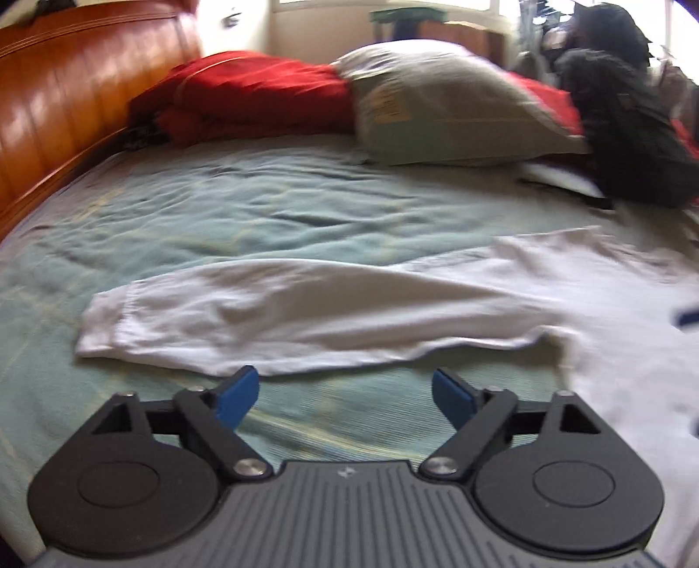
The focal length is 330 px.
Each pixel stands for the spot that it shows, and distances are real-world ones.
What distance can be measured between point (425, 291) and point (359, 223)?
11.8cm

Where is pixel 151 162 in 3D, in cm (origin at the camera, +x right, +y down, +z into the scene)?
(-43.4, -29.5, 58.9)

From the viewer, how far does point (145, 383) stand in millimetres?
188

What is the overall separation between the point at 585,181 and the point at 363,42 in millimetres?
2100

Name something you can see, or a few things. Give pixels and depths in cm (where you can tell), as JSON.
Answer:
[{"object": "grey pillow", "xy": [437, 109], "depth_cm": 45.2}, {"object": "white garment", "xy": [284, 315], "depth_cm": 22.6}, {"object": "green bedspread", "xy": [219, 210], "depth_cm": 35.3}, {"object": "headboard", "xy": [66, 109]}]

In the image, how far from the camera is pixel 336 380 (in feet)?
0.618

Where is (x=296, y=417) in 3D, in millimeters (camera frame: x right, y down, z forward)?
(-28, 69, 172)

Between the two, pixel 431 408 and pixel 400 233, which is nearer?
pixel 431 408

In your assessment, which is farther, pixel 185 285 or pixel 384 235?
pixel 384 235

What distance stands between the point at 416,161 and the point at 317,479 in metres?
0.449

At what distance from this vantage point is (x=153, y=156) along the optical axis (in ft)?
2.060

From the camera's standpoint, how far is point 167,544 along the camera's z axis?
0.114ft

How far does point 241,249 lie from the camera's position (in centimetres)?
28.6

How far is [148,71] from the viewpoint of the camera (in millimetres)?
727

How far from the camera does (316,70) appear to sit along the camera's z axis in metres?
0.642

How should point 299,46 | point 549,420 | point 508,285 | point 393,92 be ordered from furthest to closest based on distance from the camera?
point 299,46 > point 393,92 > point 508,285 > point 549,420

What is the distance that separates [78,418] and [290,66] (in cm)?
80.7

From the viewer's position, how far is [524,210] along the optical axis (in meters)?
0.323
